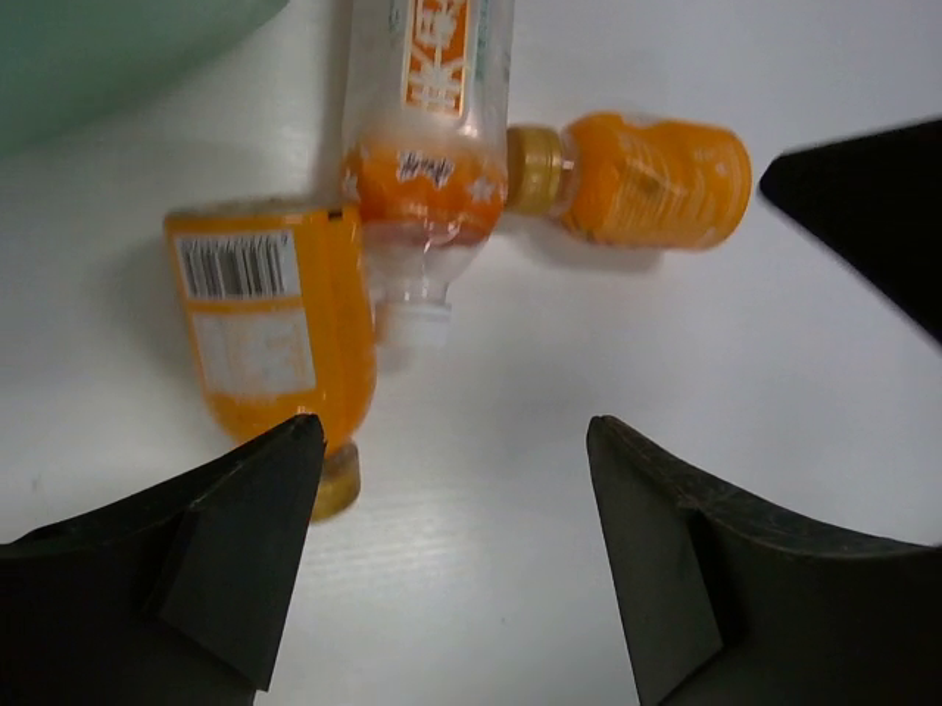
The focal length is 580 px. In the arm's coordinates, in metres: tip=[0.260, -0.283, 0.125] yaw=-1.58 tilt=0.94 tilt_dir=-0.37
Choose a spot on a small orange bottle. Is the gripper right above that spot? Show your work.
Small orange bottle: pixel (626, 180)
Spot straight below the gripper: (375, 400)
Offset right in the image ≈ 0.110 m
Offset up in the image ≈ 0.092 m
Image right, in the arm's axes = (cos(yaw), sin(yaw)) = (cos(-1.58), sin(-1.58)) = (-0.009, -1.000)
Image up, in the arm's axes = (-sin(yaw), cos(yaw)) = (1.000, -0.009)
Move = offset right × image right + offset up × image up = 0.110 × (-0.009, -1.000) + 0.092 × (1.000, -0.009) = (0.091, -0.111) m
Target = tip + move = (0.260, -0.283) + (0.091, -0.111) = (0.351, -0.394) m
Distance to move = √(0.091² + (-0.111)²) = 0.144 m
Lined up (within 0.02 m)? 0.144 ≥ 0.02, so no
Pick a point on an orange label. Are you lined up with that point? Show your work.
Orange label: pixel (436, 55)
Spot straight below the gripper: (375, 400)
Offset right in the image ≈ 0.019 m
Offset up in the image ≈ 0.123 m
Image right, in the arm's axes = (cos(yaw), sin(yaw)) = (cos(-1.58), sin(-1.58)) = (-0.009, -1.000)
Image up, in the arm's axes = (-sin(yaw), cos(yaw)) = (1.000, -0.009)
Move = offset right × image right + offset up × image up = 0.019 × (-0.009, -1.000) + 0.123 × (1.000, -0.009) = (0.123, -0.020) m
Target = tip + move = (0.260, -0.283) + (0.123, -0.020) = (0.383, -0.303) m
Distance to move = √(0.123² + (-0.020)²) = 0.125 m
Lined up (within 0.02 m)? 0.125 ≥ 0.02, so no
